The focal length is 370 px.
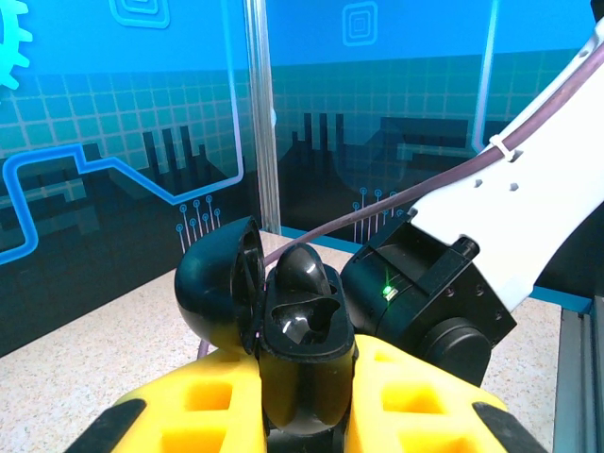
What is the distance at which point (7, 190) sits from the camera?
539 millimetres

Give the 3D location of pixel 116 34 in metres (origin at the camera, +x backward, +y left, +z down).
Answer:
(-0.628, 0.320, -0.331)

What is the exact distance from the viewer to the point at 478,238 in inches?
6.80

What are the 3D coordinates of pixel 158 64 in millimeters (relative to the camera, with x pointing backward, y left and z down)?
(-697, 275, -308)

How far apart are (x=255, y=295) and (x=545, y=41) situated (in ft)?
2.29

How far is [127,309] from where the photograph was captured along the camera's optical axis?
2.200 ft

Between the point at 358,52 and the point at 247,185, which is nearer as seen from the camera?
the point at 358,52

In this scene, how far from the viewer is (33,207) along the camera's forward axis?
1.867ft

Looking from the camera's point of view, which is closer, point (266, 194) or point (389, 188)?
point (389, 188)

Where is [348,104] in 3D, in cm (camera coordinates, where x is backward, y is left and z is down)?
(-79.9, -10.2, -26.5)

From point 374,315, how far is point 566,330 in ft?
1.86

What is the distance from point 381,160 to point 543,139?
2.062 feet

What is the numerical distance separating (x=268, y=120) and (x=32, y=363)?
2.238 ft

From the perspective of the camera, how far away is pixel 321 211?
0.94 m

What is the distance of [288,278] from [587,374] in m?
0.59

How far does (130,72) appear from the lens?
658mm

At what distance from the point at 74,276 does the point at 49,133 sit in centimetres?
24.2

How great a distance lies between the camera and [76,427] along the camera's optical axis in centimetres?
44.0

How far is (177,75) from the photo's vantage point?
0.74 metres

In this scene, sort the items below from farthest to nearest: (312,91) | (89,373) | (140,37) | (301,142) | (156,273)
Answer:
(301,142), (312,91), (156,273), (140,37), (89,373)

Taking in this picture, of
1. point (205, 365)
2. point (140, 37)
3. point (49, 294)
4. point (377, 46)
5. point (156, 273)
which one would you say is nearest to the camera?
point (205, 365)

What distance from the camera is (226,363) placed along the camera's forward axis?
72 millimetres

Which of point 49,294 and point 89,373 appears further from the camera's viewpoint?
point 49,294
